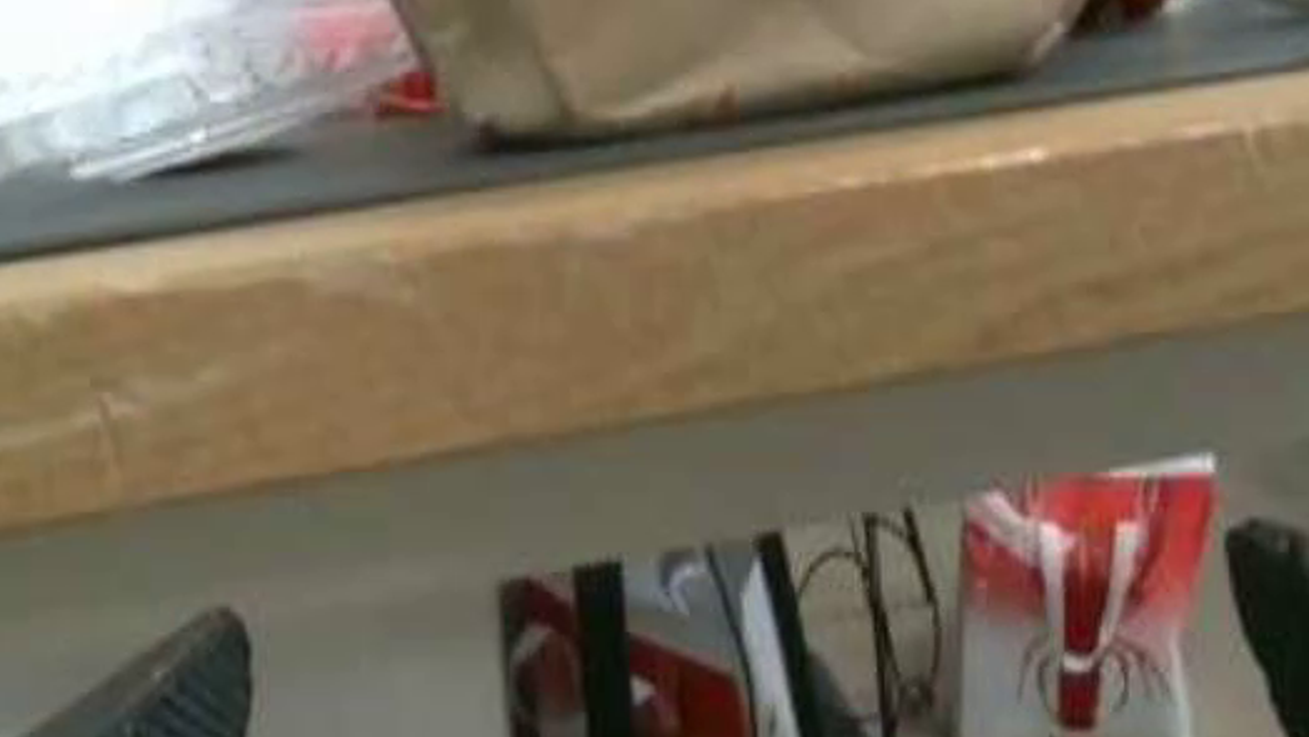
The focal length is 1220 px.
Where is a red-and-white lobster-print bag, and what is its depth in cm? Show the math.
Position in the image: (1082, 563)
Edge pixels: (959, 603), (1189, 609)
Apparent span = √((1189 − 959)² + (609 − 603)²) = 230 px
True span ≈ 26.7 cm
Distance from the camera = focal length × true span ÷ apparent span = 1220 × 26.7 ÷ 230 = 141.6 cm
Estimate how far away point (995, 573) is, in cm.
150.5
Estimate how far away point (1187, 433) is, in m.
0.17
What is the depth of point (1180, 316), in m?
0.15
